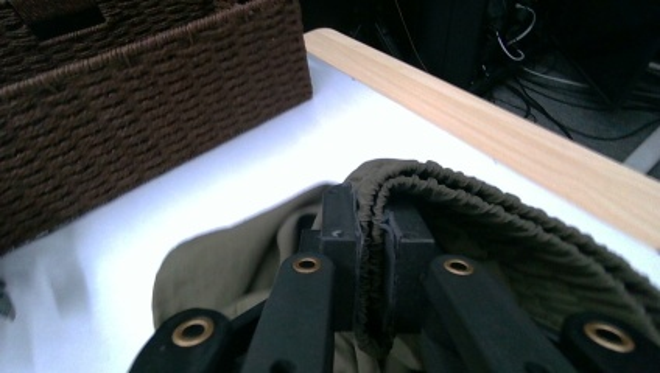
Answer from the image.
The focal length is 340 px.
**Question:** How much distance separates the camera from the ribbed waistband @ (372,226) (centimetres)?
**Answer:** 9.2 centimetres

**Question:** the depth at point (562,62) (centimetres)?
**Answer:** 141.6 centimetres

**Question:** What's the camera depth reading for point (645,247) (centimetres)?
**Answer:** 23.2 centimetres

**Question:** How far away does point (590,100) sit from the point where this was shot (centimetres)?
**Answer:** 136.0 centimetres

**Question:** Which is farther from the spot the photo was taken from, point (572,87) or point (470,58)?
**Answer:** point (572,87)

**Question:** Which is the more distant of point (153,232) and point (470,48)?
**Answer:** point (470,48)

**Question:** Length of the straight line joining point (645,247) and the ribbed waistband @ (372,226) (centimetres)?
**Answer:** 25.1 centimetres

